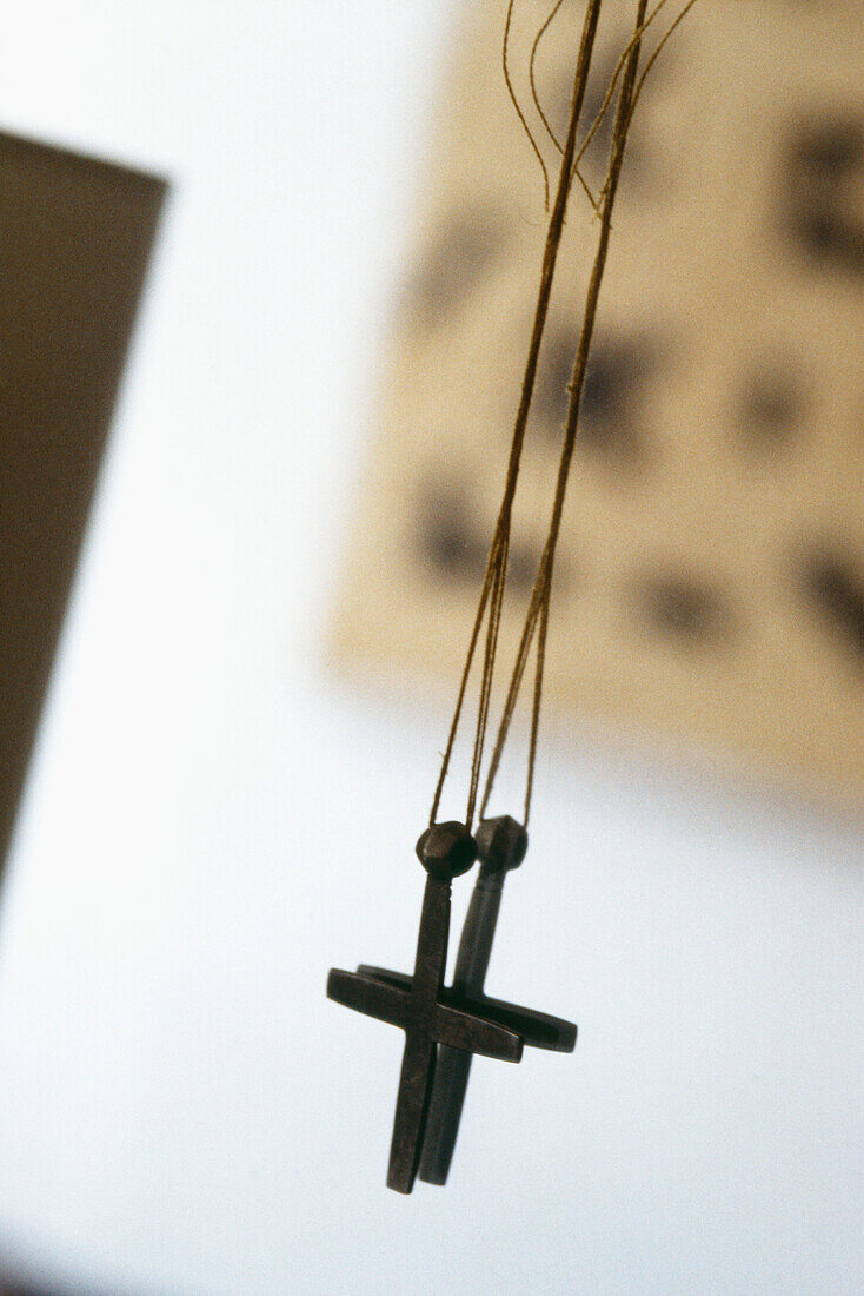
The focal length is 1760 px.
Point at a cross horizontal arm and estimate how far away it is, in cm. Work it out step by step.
Location: (494, 1012)
Edge pixels: (358, 969), (576, 1040)
Span in the image = sqrt((576 - 358)**2 + (1040 - 969)**2) = 229 px
Real span ~ 2.7 cm
Depth = focal length * real span / span in the image = 1760 * 2.7 / 229 = 20.8 cm
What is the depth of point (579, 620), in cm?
29.4
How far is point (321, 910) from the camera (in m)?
0.308
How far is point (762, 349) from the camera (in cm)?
29.0
